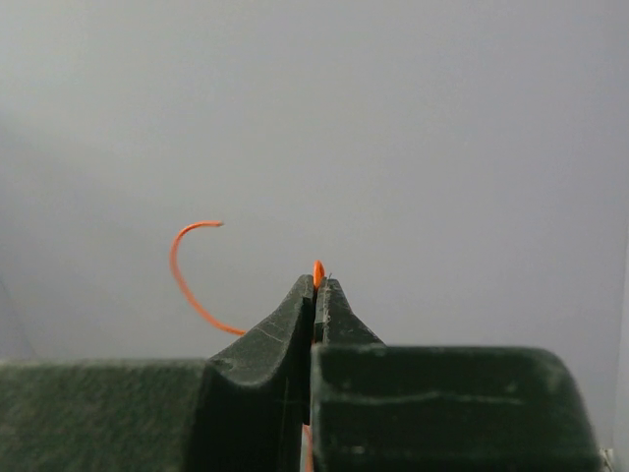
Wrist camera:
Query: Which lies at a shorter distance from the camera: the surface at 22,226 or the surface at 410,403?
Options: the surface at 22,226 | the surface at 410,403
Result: the surface at 410,403
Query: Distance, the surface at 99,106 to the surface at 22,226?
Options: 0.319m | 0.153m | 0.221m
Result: 0.319m
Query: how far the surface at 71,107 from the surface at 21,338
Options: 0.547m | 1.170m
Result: 0.547m
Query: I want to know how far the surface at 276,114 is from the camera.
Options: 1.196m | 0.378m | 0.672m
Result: 0.672m
